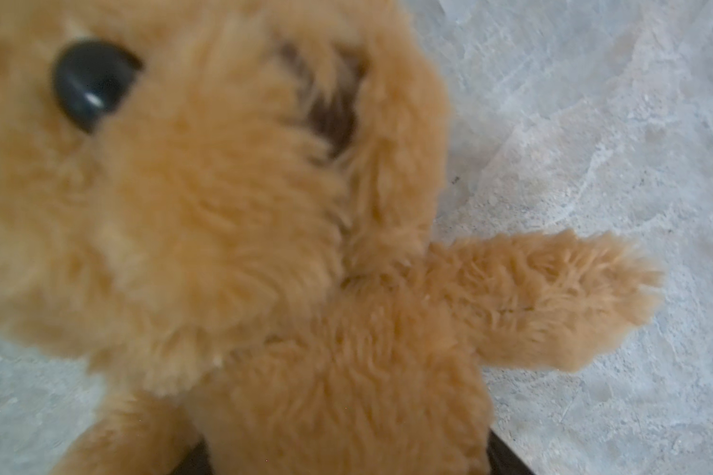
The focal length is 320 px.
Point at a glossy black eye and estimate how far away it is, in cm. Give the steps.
Position in the image: (95, 69)
Edge pixels: (65, 114), (112, 44)
Span in pixels = √((112 − 65)² + (114 − 44)²) = 84 px
Actual span ≈ 1.4 cm
Distance from the camera = focal length × actual span ÷ span in pixels = 320 × 1.4 ÷ 84 = 5.3 cm
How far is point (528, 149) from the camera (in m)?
0.160
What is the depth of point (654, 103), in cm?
17.4
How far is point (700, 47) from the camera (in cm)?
17.8
